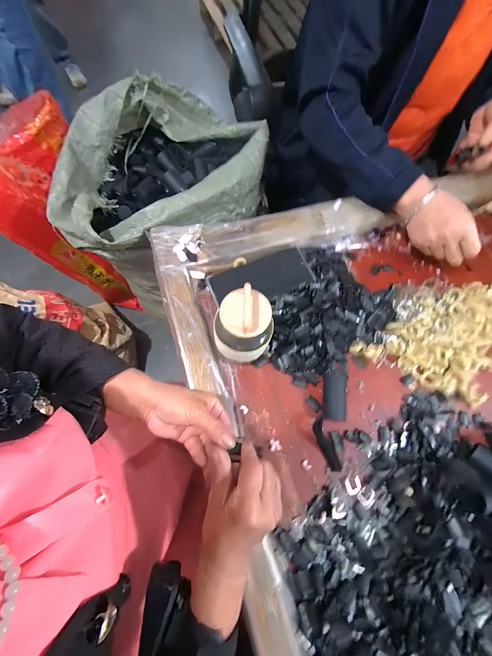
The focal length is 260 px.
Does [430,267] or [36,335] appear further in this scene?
[430,267]

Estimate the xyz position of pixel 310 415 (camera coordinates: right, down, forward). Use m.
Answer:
(0.091, 0.122, 0.372)

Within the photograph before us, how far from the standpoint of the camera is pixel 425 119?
48.8cm

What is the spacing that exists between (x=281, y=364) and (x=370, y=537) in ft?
0.747

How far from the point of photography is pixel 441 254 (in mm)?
433

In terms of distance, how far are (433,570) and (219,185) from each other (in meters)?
0.619

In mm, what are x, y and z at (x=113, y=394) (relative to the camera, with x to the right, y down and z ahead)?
(-148, 74, 293)

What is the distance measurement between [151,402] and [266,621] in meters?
0.257

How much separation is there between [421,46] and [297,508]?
0.669m

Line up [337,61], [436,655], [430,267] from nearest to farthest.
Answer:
[436,655]
[337,61]
[430,267]

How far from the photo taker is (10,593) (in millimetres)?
143

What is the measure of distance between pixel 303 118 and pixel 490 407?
0.561 m

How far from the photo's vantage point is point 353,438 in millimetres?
365

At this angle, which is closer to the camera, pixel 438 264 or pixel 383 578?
pixel 383 578

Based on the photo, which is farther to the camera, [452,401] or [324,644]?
[452,401]

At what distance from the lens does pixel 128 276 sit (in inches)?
26.04

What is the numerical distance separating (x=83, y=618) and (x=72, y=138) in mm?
710

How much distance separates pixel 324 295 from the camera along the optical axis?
40.7cm

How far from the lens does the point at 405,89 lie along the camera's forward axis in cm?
42.3

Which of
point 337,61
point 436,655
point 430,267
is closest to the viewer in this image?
point 436,655

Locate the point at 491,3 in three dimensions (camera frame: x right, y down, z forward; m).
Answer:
(0.350, -0.462, 0.369)

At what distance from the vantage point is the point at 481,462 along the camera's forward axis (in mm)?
339

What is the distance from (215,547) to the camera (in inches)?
9.44
